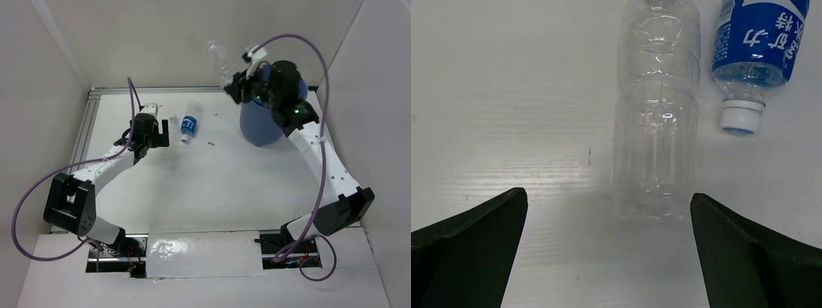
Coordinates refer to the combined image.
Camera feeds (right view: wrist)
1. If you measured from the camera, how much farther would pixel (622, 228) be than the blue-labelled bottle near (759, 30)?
~1.7 in
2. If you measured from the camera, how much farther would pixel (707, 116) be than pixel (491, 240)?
~6.1 in
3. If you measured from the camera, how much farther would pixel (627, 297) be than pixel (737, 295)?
~6.4 in
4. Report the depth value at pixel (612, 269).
~9.9 in
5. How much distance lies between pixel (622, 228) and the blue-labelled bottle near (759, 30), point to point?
~7.2 in
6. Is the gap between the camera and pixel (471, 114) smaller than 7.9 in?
no
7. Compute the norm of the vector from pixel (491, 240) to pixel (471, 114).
~7.1 in
